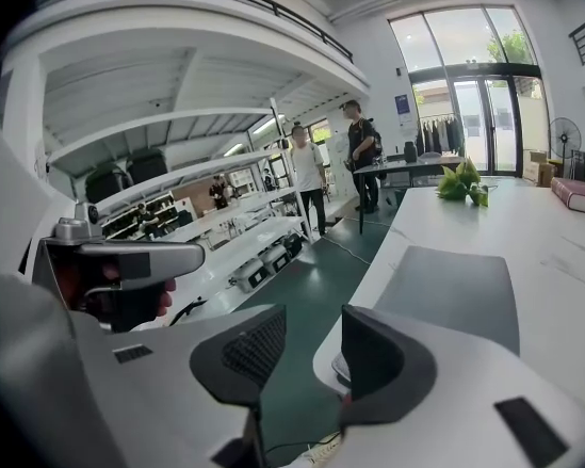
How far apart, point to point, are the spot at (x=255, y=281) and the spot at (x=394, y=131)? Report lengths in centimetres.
About 424.5 centimetres
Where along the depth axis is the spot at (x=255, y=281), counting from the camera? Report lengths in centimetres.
About 179.0 centimetres
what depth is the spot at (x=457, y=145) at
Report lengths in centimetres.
About 204.2 centimetres
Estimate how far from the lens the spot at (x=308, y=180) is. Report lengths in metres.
About 2.298 metres
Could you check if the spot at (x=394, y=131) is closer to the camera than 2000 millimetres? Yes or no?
No
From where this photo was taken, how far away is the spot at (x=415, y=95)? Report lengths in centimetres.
About 228.6 centimetres
